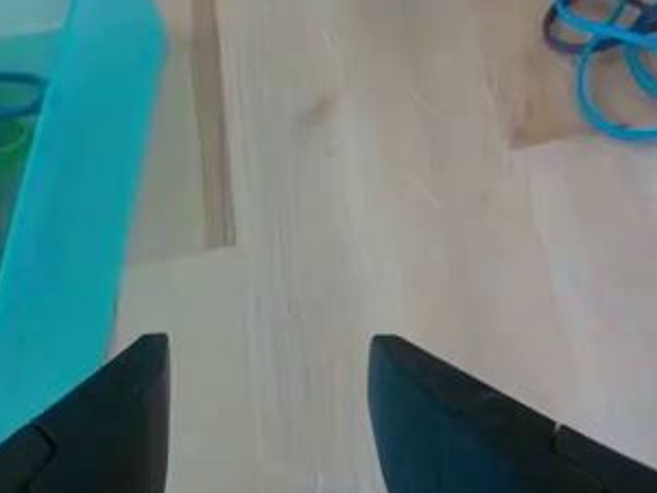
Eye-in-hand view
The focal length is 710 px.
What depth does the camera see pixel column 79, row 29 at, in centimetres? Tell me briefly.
Measured from the camera, pixel column 79, row 29 is 19.9 cm away.

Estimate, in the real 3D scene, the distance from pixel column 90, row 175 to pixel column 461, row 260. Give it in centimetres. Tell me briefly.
As the crow flies, pixel column 90, row 175 to pixel column 461, row 260 is 11.4 cm.

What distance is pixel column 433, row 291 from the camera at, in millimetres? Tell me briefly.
The range from the camera to pixel column 433, row 291 is 212 mm.

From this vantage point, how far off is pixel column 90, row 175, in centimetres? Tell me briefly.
Pixel column 90, row 175 lies at roughly 21.0 cm from the camera.

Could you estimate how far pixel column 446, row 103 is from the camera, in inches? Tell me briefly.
Seen from the camera, pixel column 446, row 103 lies at a depth of 9.3 in.

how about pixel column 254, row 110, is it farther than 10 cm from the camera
yes

